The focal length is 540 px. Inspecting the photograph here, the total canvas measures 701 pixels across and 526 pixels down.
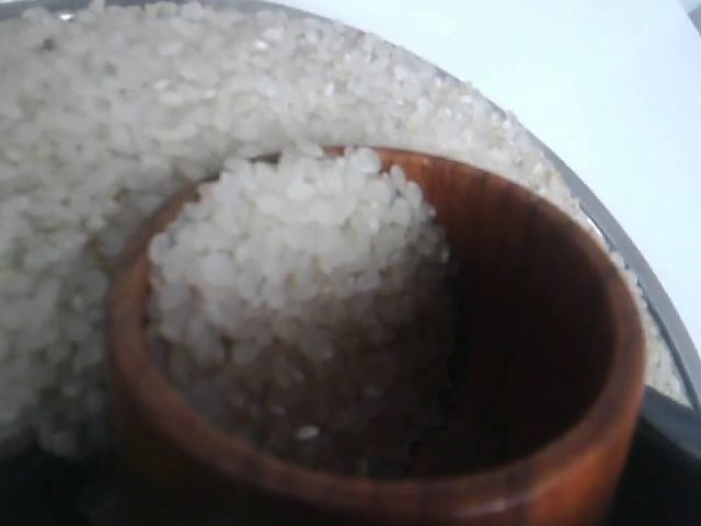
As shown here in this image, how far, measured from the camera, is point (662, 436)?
0.235 ft

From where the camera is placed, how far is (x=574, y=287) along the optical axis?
89mm

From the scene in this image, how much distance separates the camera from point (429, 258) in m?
0.10

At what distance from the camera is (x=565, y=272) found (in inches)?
3.56

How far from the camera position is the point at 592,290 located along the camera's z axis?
8.5cm

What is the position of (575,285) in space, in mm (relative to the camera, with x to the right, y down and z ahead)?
(37, 7, 89)

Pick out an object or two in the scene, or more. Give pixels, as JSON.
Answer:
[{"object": "wooden cup", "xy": [526, 329]}]

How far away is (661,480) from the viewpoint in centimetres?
7.2

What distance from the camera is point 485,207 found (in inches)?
3.94

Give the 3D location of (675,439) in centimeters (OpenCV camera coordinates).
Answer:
(4.2, 2.6, 7.1)

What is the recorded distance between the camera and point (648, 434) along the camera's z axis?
73mm
